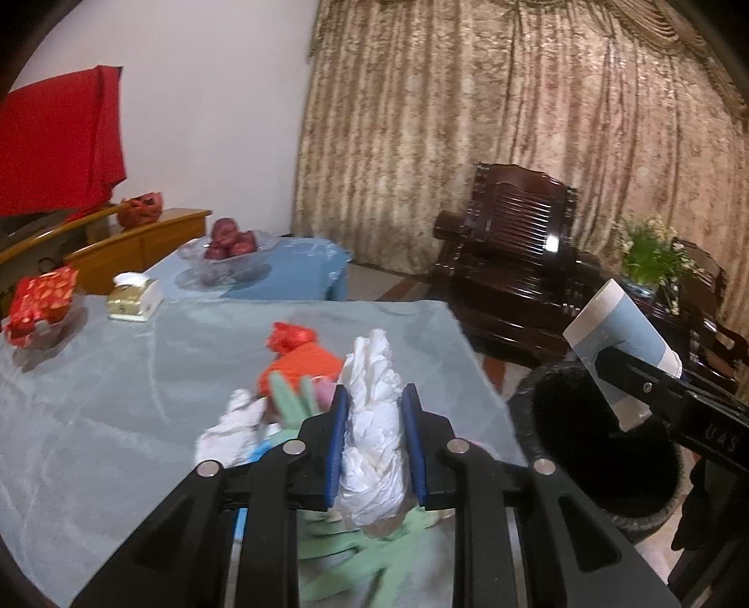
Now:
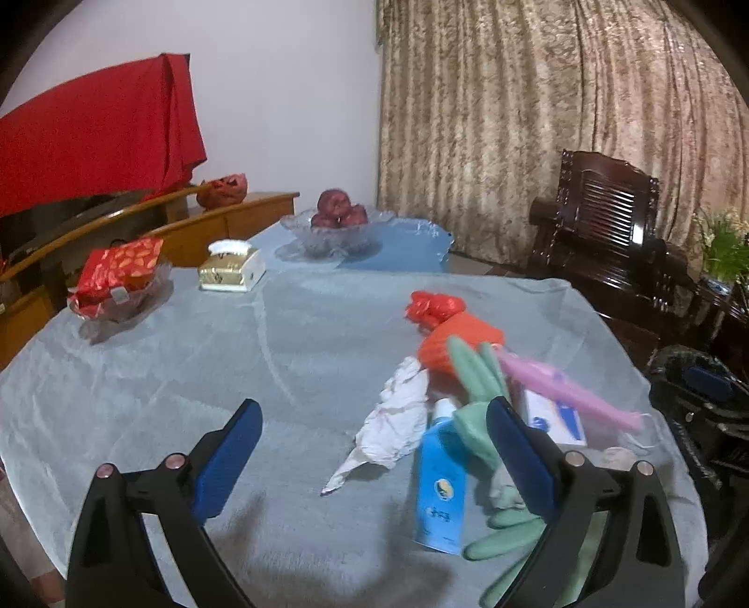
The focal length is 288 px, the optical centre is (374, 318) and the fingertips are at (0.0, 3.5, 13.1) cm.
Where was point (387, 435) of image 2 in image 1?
[216, 453]
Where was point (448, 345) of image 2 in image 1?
[269, 379]
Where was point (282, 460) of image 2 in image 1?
[160, 468]
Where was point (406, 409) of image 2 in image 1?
[232, 433]
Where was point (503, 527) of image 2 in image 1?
[317, 536]
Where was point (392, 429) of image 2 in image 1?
[221, 448]
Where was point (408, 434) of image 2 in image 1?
[237, 453]
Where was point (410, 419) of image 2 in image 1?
[237, 441]
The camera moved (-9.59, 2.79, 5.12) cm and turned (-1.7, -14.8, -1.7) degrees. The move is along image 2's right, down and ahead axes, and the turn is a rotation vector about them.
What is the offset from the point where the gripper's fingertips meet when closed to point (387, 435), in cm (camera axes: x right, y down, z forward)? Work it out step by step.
In image 1: (216, 453)
Lens distortion: too large to triangulate
Depth by eye ≈ 19.0 cm
Right of the camera ≈ 0.9 cm
Down from the camera ≈ 8.2 cm
Offset = (right, down, depth) - fingertips = (0.9, 8.2, 19.0) - (0.0, 3.5, 13.1) = (0.9, 4.7, 5.9) cm
Would closing now pinch that exact spot? no
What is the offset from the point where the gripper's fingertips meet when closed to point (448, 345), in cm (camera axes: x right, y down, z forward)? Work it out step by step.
In image 1: (269, 379)
Lens distortion: too large to triangulate
Depth by eye ≈ 24.4 cm
Right of the camera ≈ 6.4 cm
Down from the camera ≈ 2.4 cm
Offset = (right, down, depth) - fingertips = (6.4, 2.4, 24.4) - (0.0, 3.5, 13.1) = (6.4, -1.1, 11.3) cm
Would closing now pinch that exact spot? no
